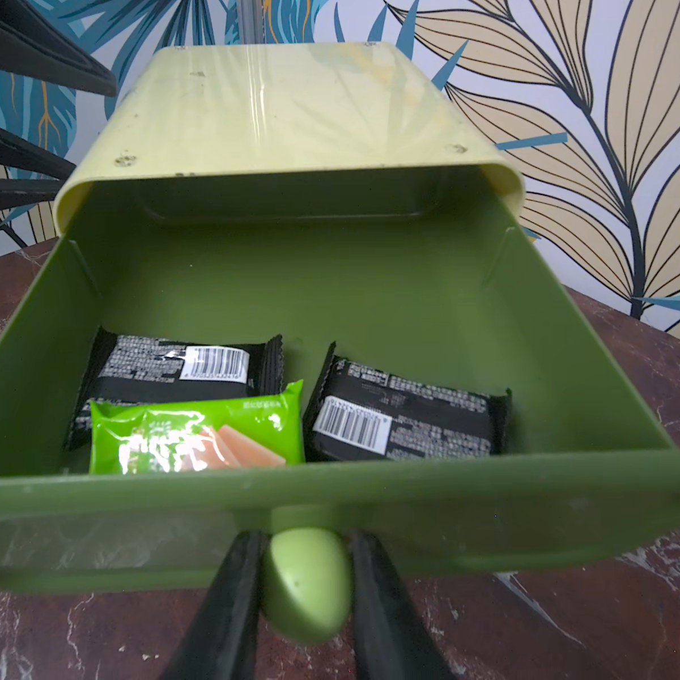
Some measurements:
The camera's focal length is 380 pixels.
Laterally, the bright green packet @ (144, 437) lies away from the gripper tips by 5.2 cm left.
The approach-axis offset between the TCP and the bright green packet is 3.3 cm.
